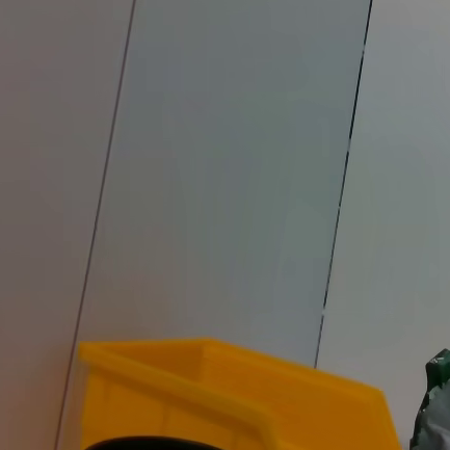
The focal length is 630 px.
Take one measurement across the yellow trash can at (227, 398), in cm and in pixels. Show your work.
Physical size ≈ 21.9 cm
Endpoints: (85, 398), (384, 398)
Apparent size = 384 - 85 = 299 px
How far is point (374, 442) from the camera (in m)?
0.467
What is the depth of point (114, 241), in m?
0.522
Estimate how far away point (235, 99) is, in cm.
63.5
